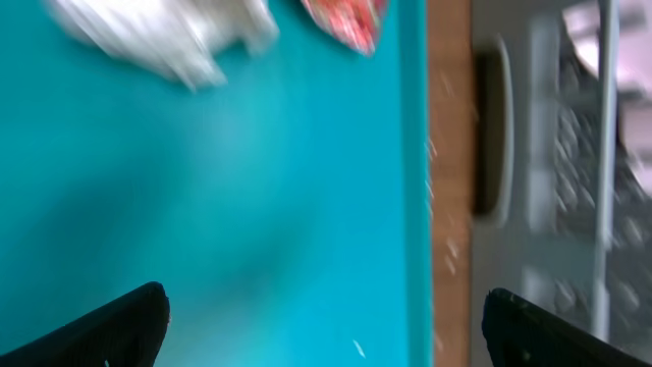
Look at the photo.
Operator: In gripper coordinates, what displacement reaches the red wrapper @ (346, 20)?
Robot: 14 millimetres to the right, 73 millimetres up and 173 millimetres forward
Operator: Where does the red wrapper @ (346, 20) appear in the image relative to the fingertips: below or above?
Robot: above
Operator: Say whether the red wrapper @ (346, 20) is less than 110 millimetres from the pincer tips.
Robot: no
